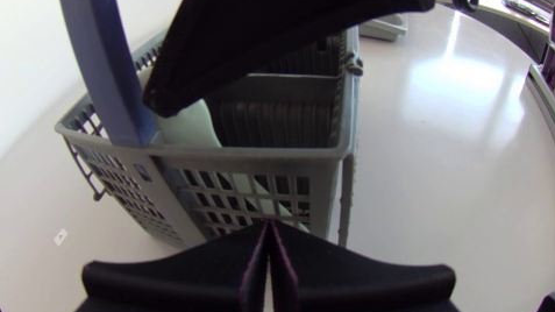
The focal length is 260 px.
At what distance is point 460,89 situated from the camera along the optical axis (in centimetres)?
29.1

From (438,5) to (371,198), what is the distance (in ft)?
2.58

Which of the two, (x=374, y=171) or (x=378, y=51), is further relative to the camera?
(x=378, y=51)

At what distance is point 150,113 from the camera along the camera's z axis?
0.289ft

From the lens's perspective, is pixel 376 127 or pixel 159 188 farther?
pixel 376 127

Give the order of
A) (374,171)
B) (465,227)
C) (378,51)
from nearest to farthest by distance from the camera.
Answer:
(465,227)
(374,171)
(378,51)

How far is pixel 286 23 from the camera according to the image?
62 millimetres

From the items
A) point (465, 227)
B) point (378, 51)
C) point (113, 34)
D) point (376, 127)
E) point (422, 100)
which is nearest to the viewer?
point (113, 34)

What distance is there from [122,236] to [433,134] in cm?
31.1

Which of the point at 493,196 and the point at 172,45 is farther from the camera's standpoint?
the point at 493,196

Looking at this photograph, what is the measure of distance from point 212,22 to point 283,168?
0.05m

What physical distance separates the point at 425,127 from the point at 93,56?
0.919 feet

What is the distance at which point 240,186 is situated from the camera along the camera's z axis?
10.5 cm

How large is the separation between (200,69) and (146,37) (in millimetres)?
698

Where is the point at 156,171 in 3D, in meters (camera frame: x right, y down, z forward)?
(-0.049, 0.006, 0.099)

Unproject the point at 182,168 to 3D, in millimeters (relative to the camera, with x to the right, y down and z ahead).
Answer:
(-36, 5, 94)

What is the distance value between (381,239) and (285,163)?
0.418 feet

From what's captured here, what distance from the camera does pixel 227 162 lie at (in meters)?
0.09

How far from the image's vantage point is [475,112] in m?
0.26

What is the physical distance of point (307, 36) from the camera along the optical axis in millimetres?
62

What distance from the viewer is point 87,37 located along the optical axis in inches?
2.42

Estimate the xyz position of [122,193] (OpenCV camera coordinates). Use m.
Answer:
(-0.091, 0.022, 0.135)

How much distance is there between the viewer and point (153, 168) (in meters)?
0.10
